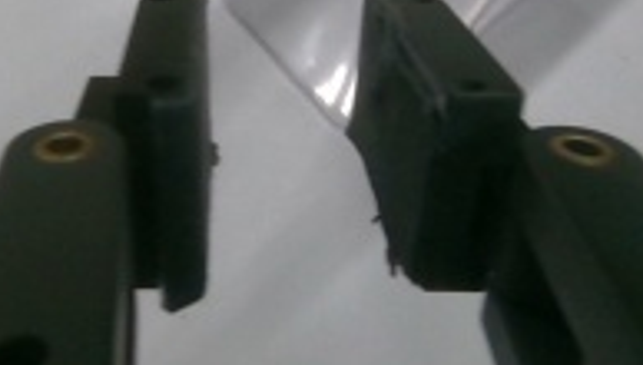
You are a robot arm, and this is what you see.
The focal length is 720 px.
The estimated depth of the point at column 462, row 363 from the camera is 18.5 cm.
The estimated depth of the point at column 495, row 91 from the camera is 8.5 cm.
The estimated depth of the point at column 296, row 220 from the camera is 19.1 cm.
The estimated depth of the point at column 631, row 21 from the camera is 22.2 cm.
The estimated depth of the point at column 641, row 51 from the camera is 21.9 cm.
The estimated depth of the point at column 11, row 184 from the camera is 7.2 cm.
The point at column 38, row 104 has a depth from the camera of 19.1 cm.
